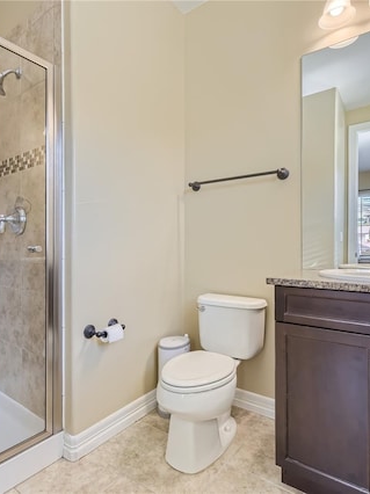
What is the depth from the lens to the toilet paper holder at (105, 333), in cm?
160.4
